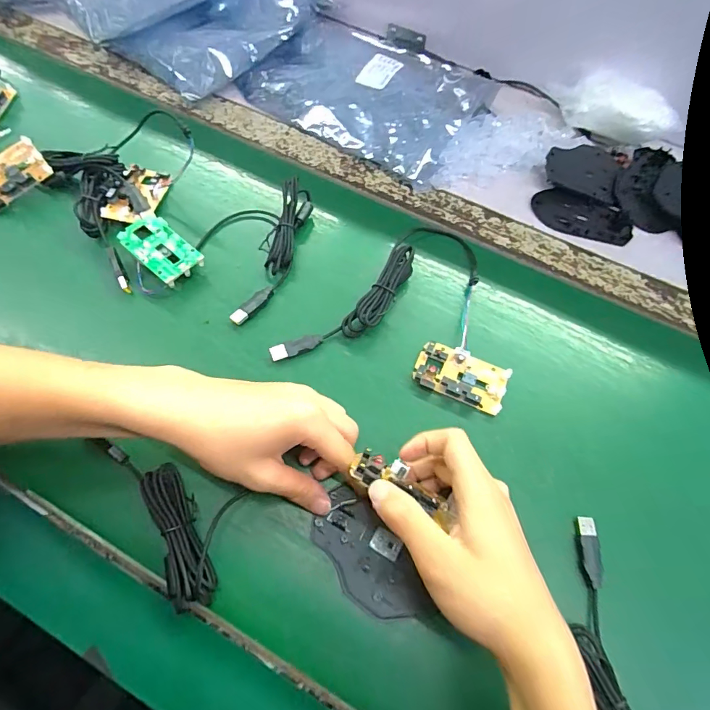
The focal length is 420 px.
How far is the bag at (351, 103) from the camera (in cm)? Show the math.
Edges: (236, 81), (433, 181)
True span ≈ 27.0 cm
Span in the image = √((433 - 236)² + (181 - 81)²) = 221 px
Depth = focal length · true span / span in the image = 420 · 27.0 / 221 = 51.3 cm
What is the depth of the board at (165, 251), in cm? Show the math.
Edges: (131, 223), (189, 276)
True span ≈ 7.5 cm
Span in the image = √((189 - 131)² + (276 - 223)²) = 79 px
Depth = focal length · true span / span in the image = 420 · 7.5 / 79 = 39.9 cm
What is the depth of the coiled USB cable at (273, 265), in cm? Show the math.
Edges: (200, 250), (303, 189)
True span ≈ 11.7 cm
Span in the image = √((303 - 200)² + (250 - 189)²) = 120 px
Depth = focal length · true span / span in the image = 420 · 11.7 / 120 = 41.0 cm
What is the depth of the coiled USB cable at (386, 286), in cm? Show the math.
Edges: (269, 348), (470, 294)
True span ≈ 19.4 cm
Span in the image = √((470 - 269)² + (348 - 294)²) = 208 px
Depth = focal length · true span / span in the image = 420 · 19.4 / 208 = 39.2 cm
